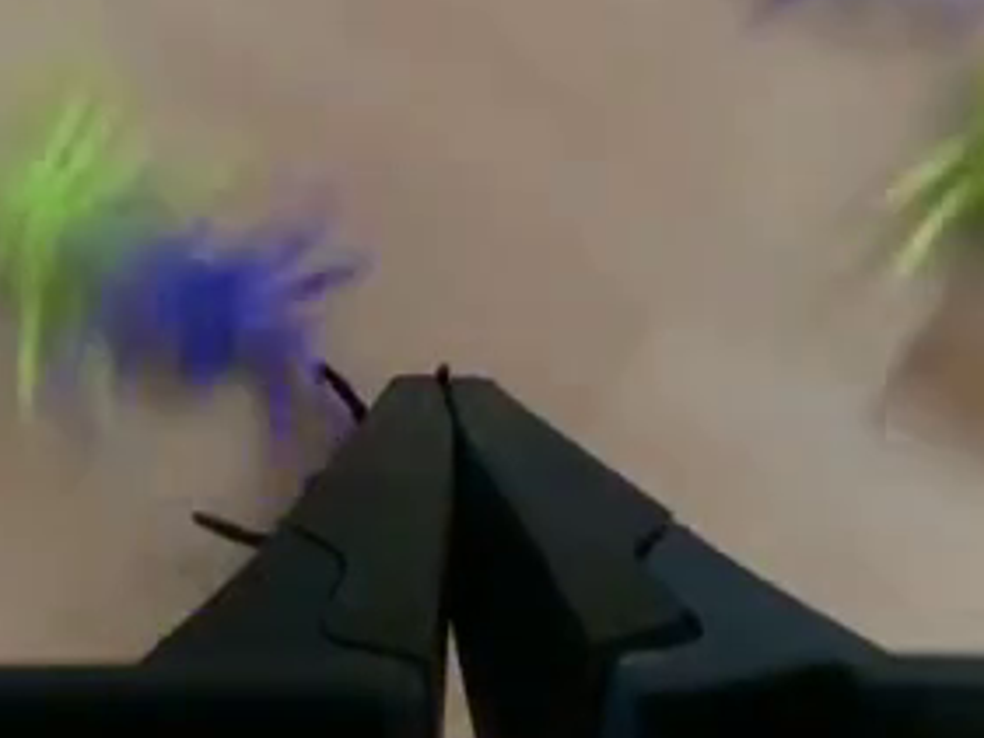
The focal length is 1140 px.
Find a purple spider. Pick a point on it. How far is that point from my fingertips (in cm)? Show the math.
Where the fingertips would meet: pixel (457, 424), depth ~ 10.9 cm
Purple spider: pixel (211, 295), depth ~ 11.6 cm
Ahead = object depth - fingertip depth = 11.6 - 10.9 = 0.7 cm
Right of the fingertips ~ -2.4 cm
Down from the fingertips ~ -1.2 cm
Distance = sqrt(ahead**2 + right**2 + down**2) = sqrt(0.7**2 + (-2.4)**2 + (-1.2)**2) = 2.8 cm
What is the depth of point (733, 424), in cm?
11.5
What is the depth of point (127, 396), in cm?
11.8
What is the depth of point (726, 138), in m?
0.111
